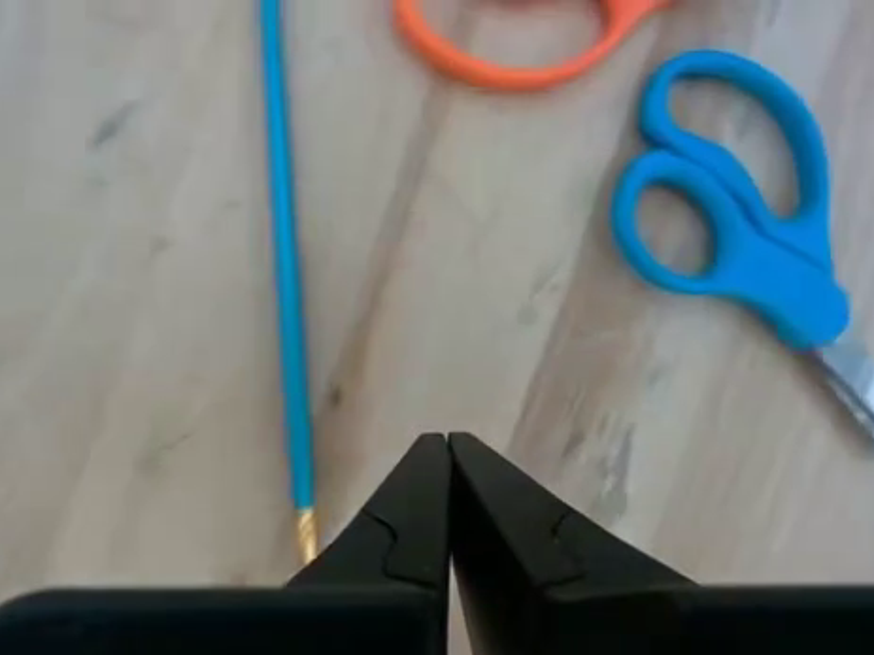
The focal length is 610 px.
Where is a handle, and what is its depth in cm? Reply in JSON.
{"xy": [799, 233], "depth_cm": 14.9}
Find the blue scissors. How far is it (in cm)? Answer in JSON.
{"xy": [769, 270], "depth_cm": 14.9}
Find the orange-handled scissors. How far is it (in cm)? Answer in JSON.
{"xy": [484, 74], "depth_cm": 13.6}
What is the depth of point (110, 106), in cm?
13.0
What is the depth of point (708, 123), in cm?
15.0
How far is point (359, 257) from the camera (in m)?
0.141
